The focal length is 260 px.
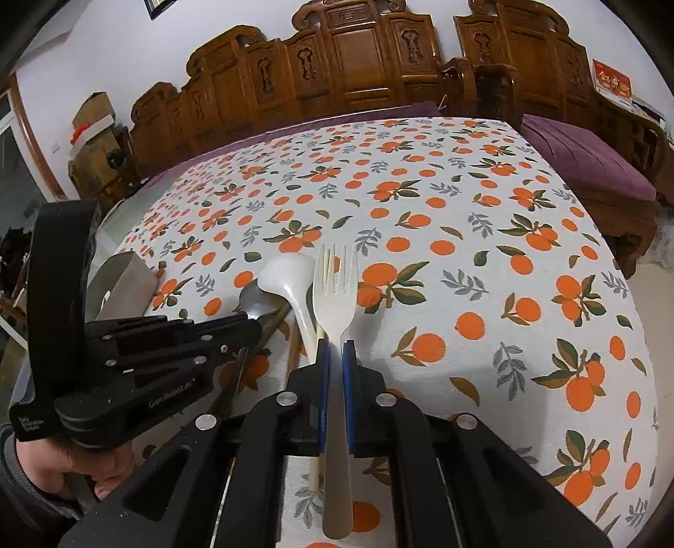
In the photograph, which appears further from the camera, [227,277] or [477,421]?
[227,277]

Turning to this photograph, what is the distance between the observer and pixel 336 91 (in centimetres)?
93.6

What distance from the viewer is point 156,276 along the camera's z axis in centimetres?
29.7

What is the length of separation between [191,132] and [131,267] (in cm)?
149.0

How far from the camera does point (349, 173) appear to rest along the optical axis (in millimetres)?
331

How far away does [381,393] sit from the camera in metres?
0.087

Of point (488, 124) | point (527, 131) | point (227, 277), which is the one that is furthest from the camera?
point (527, 131)

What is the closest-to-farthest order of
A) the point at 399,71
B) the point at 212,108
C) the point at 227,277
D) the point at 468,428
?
the point at 468,428
the point at 227,277
the point at 399,71
the point at 212,108

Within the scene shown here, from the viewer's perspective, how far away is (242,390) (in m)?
0.167

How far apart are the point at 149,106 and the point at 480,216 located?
2.051 m

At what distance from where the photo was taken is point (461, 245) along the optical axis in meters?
0.203

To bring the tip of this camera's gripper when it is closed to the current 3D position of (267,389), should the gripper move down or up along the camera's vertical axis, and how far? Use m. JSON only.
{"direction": "down", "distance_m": 0.035}

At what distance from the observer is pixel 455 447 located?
5.9 centimetres

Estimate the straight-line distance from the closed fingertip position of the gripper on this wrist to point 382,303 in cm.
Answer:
7.1

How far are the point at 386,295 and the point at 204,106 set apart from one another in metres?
1.585

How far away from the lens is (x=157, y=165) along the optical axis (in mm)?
1410

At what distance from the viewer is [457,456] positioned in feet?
0.184

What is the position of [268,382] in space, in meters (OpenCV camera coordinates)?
(-0.046, 0.068, 0.167)

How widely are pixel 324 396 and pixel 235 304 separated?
16.7cm

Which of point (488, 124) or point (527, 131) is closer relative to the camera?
point (488, 124)

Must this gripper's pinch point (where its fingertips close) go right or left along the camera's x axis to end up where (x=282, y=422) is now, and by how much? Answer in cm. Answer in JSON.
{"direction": "left", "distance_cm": 1.7}

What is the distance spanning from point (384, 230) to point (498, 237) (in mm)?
108

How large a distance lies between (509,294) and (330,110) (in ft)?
3.839

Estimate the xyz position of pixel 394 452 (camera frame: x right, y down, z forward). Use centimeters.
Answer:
(1.7, 4.8, 6.1)

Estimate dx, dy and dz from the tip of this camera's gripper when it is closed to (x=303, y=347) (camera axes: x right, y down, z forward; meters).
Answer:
(-0.024, 0.008, 0.049)

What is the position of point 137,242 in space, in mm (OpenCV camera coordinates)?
(-403, -85, 410)
